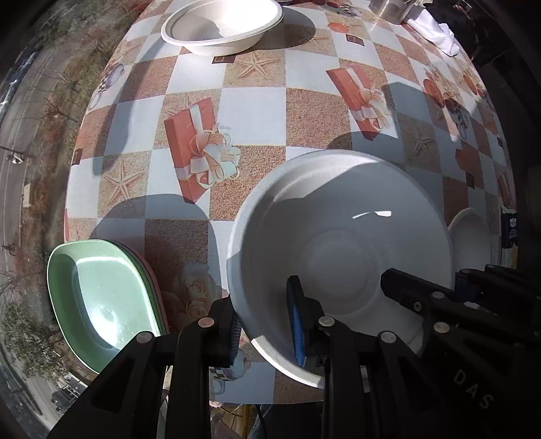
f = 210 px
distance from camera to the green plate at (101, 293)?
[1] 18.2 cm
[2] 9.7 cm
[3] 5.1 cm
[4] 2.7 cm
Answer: [1] 18.2 cm
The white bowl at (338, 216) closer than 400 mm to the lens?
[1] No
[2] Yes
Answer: [2] Yes
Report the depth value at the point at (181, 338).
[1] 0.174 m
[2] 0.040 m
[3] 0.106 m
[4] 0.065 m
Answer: [4] 0.065 m
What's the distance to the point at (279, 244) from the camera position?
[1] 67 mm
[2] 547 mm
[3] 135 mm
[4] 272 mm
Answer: [3] 135 mm
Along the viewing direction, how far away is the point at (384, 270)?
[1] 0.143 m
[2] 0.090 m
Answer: [1] 0.143 m
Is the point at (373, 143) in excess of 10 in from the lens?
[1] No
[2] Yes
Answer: [1] No
